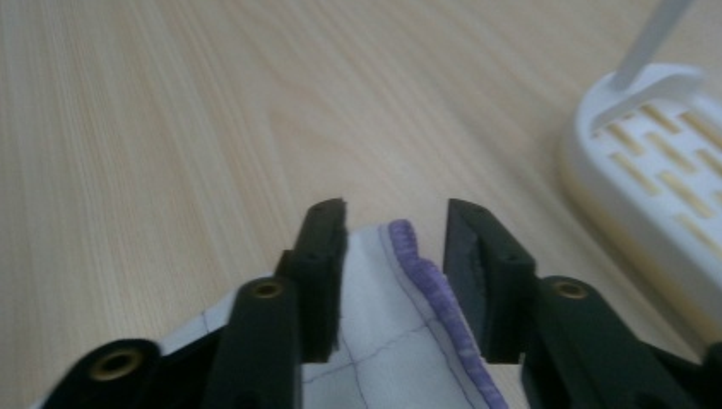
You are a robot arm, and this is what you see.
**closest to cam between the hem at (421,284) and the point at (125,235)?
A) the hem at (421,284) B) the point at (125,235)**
A)

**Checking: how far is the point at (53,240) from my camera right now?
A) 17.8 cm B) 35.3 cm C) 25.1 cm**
A)

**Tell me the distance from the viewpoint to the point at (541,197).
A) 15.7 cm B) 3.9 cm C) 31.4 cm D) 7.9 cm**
A)

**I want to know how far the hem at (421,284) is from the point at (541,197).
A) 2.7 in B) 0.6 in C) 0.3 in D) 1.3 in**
A)

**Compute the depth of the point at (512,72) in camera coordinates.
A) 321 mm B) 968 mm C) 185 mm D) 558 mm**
C)

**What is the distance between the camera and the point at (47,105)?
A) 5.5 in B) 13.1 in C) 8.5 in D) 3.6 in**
C)

